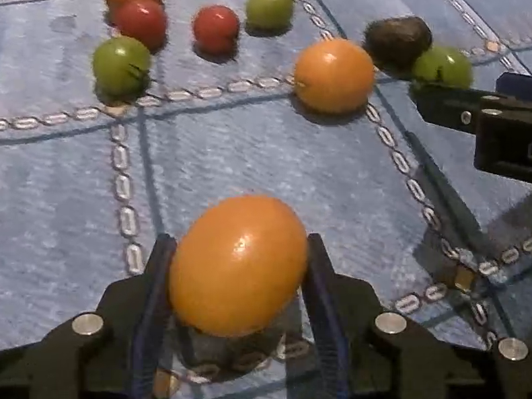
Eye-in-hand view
- If a zoomed-in crop is centered on the red tomato at (215, 28) and I want it on the small orange at (335, 70) instead, which way do I slide the crop, right or left?
A. left
B. right
- B
- The arm sets a ruler down so it separates the green tomato at (122, 58) from the dark brown fruit at (395, 43). Which side of the ruler is the dark brown fruit at (395, 43) on in the image, left or right?
A. left
B. right
- B
- To get the dark brown fruit at (395, 43) centred in the shot as soon as possible, should the camera turn right or left?
A. right
B. left
- A
- Sliding the small orange at (335, 70) toward the green tomato at (122, 58)? Push it left or right, as the camera sees it?
A. right
B. left
- B
